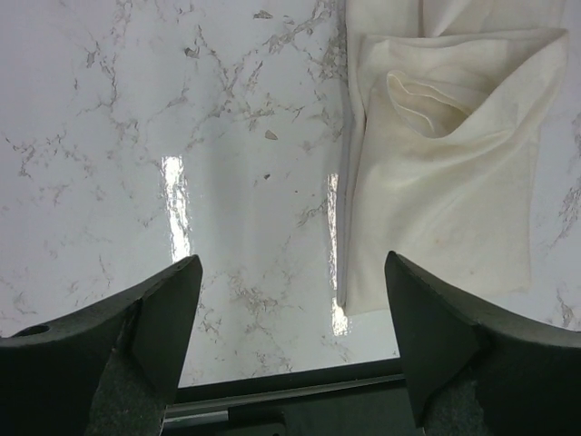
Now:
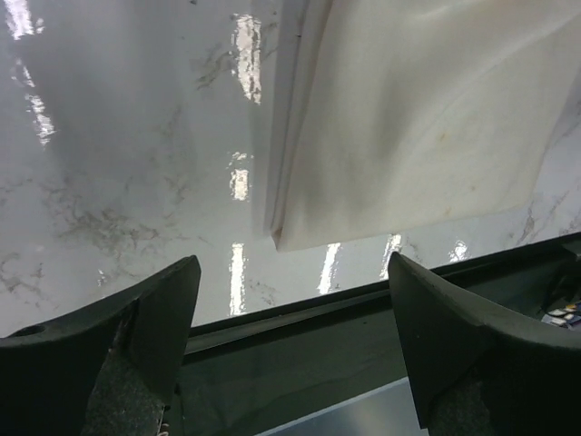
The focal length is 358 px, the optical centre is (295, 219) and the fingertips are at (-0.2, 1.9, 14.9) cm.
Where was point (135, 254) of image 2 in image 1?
[265, 315]
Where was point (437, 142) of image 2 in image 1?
[433, 244]
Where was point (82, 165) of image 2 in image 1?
[245, 264]
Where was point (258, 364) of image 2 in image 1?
[341, 414]
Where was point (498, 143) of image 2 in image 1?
[482, 243]
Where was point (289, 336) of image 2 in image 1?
[362, 393]
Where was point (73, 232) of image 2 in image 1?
[237, 299]
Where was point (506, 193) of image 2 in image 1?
[504, 277]
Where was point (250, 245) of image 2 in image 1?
[329, 313]
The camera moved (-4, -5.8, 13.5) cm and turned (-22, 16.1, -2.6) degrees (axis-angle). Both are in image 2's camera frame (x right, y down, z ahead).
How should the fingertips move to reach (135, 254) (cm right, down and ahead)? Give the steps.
In image 1: (265, 315)
Lens distortion: small
With the camera's turn undone = (265, 315) rotated by (22, -16.1, 2.6) degrees = (158, 172)
Parallax in y = 172 - 254 = -82 px
Pixels from centre = 172 - 219 = -47 px
Depth = (focal length × move down - pixels from centre × move ahead) / parallax = (358 × (-5.8) - (-47) × 13.5) / (-82) = (-2076.4 - (-634.5)) / (-82) = -1441.9 / (-82) = 17.6 cm
Right of the camera = (x - centre x) × depth / focal length = (135 - 295) × 17.6 / 358 = -7.9 cm
Down from the camera = (y - centre y) × depth / focal length = (254 - 219) × 17.6 / 358 = 1.7 cm
From the fingertips = (right, down, depth) - fingertips = (-7.9, 1.7, 17.6) - (-0.2, 1.9, 14.9) = (-7.7, -0.2, 2.7) cm
If I closed now, would that point be between the fingertips? no
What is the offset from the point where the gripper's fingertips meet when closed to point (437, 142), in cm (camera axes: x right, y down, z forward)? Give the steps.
In image 1: (433, 244)
Lens distortion: small
With the camera's turn undone = (433, 244) rotated by (22, -16.1, 2.6) degrees = (331, 109)
Parallax in x = 331 - 437 = -106 px
Pixels from centre = 331 - 295 = 36 px
Depth = (focal length × move right - pixels from centre × move ahead) / parallax = (358 × (-4) - 36 × 13.5) / (-106) = (-1432 - 486) / (-106) = -1918 / (-106) = 18.1 cm
Right of the camera = (x - centre x) × depth / focal length = (437 - 295) × 18.1 / 358 = 7.2 cm
Down from the camera = (y - centre y) × depth / focal length = (142 - 219) × 18.1 / 358 = -3.9 cm
From the fingertips = (right, down, depth) - fingertips = (7.2, -3.9, 18.1) - (-0.2, 1.9, 14.9) = (7.4, -5.8, 3.2) cm
If I closed now, would that point be between the fingertips? no
